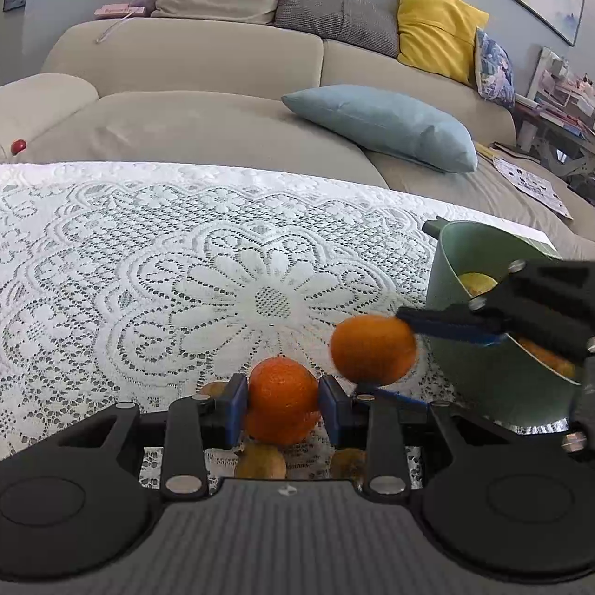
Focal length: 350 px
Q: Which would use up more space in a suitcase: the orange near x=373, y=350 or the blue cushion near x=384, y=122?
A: The blue cushion.
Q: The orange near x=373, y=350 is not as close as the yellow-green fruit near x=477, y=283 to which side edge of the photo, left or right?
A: Right.
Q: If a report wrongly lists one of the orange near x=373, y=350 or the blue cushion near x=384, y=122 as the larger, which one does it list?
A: The orange.
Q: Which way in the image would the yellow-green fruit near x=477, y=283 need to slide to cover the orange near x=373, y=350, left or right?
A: Left.
